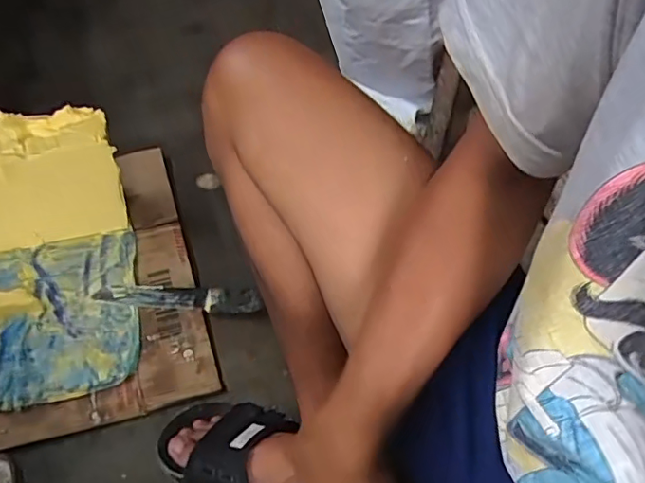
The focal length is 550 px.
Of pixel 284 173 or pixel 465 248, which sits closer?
pixel 465 248

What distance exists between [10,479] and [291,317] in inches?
10.39

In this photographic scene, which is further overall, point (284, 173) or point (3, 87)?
point (3, 87)

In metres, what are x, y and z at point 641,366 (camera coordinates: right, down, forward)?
(0.153, 0.060, 0.262)

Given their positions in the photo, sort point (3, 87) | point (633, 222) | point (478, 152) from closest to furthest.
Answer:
1. point (633, 222)
2. point (478, 152)
3. point (3, 87)

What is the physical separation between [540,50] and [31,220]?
77.2 cm

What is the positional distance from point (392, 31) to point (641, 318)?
692 mm

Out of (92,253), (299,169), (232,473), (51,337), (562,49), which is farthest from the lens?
(92,253)

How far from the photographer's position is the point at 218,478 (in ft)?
1.909

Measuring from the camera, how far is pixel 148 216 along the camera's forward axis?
2.959 ft

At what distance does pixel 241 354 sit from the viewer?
28.69 inches

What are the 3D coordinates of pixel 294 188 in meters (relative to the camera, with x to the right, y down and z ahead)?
(-0.023, -0.044, 0.460)

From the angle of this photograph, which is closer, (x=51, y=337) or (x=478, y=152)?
(x=478, y=152)

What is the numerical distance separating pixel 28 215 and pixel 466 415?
2.308ft

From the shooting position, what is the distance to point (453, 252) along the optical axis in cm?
36.7

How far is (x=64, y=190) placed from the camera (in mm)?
805

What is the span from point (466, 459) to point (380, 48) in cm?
67.4

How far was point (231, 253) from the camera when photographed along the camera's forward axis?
37.46 inches

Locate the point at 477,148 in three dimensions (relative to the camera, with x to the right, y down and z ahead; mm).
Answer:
(101, -61, 358)

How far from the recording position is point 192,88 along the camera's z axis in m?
1.197

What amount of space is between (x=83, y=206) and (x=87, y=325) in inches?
7.58

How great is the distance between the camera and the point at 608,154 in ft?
0.767

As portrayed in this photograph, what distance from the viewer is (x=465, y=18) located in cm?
33.1
